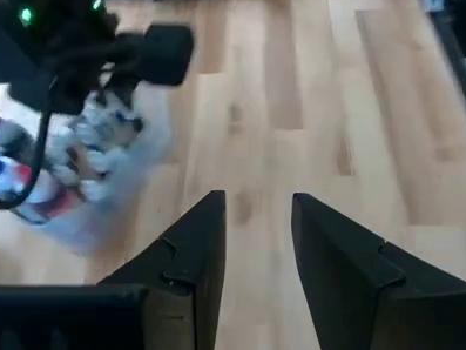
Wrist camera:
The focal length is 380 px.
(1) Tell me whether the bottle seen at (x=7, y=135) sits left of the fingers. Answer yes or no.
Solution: yes
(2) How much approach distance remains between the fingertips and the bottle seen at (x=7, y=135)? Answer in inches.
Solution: 9.9 in more.
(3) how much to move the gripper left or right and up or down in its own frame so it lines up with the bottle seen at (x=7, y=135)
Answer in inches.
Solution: The gripper should go 9.0 in to the left and 2.4 in down.
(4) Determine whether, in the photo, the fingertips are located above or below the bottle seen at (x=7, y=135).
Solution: The fingertips appear below the bottle seen at (x=7, y=135) in the photo.
